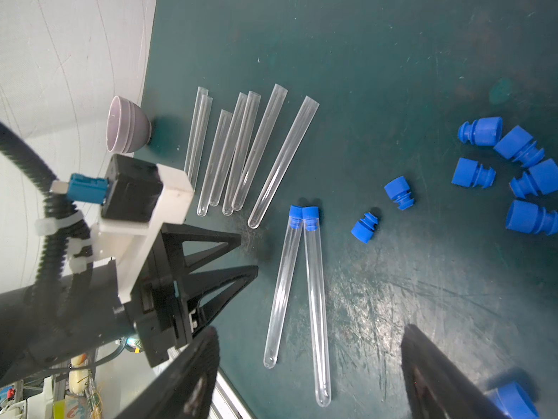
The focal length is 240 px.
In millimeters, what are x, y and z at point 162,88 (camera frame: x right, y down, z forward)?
(-257, -254, 564)

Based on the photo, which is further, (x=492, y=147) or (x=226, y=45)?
(x=226, y=45)

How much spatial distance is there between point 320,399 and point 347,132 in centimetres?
22.9

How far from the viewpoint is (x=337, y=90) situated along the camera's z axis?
22.4 cm

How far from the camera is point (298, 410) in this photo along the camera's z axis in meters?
0.235

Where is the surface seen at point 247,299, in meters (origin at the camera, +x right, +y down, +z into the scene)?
(-0.036, 0.103, 0.301)

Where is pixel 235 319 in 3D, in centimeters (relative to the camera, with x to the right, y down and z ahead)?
(-5.4, 13.1, 31.6)

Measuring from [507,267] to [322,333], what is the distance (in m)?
0.151

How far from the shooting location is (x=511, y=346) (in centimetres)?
12.7

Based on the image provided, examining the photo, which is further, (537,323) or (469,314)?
(469,314)

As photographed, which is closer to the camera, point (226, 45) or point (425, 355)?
point (425, 355)

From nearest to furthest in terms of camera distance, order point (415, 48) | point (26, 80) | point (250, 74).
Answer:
1. point (415, 48)
2. point (250, 74)
3. point (26, 80)

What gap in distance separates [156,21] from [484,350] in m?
0.842

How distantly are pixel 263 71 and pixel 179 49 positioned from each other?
308 mm

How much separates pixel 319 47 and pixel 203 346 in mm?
265

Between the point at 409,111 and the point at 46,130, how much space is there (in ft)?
2.494

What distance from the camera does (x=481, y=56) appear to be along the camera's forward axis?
144 mm

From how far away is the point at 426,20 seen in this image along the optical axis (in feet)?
0.556

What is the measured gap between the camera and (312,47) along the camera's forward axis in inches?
9.85

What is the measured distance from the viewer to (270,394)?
0.263 meters

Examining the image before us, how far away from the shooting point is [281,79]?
28.2cm

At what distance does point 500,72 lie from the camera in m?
0.136

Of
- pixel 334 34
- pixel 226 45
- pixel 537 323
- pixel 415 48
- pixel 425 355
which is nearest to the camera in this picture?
pixel 425 355
